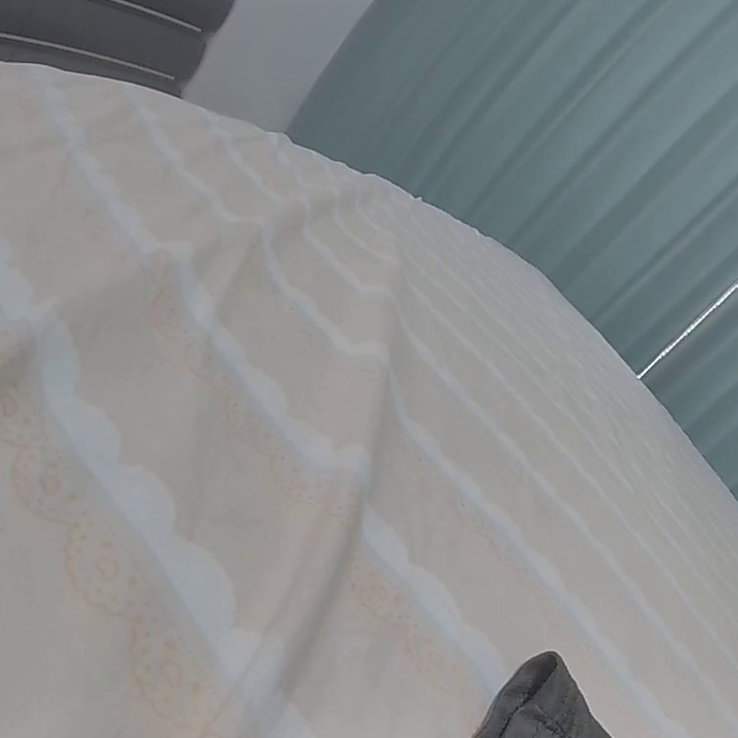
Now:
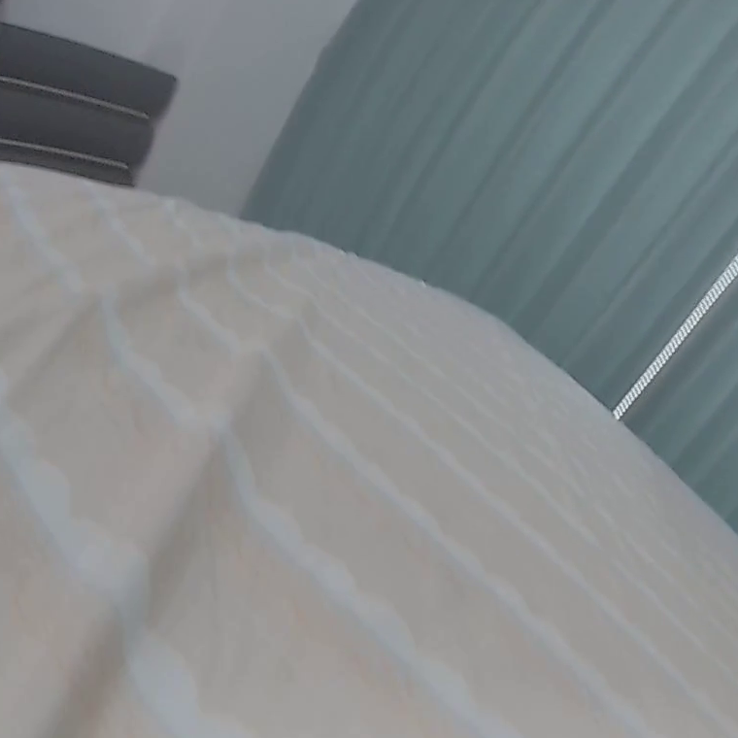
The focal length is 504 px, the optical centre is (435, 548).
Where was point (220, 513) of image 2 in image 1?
[391, 429]
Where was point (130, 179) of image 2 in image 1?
[180, 92]
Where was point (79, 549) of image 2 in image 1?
[309, 443]
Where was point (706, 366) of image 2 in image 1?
[730, 343]
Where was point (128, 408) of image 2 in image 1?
[306, 334]
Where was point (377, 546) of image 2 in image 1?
[490, 469]
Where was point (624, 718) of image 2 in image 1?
[654, 626]
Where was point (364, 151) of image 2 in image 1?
[416, 87]
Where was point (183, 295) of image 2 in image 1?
[309, 234]
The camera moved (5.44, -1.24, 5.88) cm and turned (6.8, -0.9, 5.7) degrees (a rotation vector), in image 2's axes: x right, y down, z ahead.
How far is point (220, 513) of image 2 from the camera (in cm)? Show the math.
Match in image 1: (391, 429)
Lens distortion: too large to triangulate
Estimated depth ≈ 16.7 cm
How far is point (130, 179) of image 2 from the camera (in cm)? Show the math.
Match in image 1: (180, 92)
Lens distortion: too large to triangulate
Estimated depth ≈ 131.6 cm
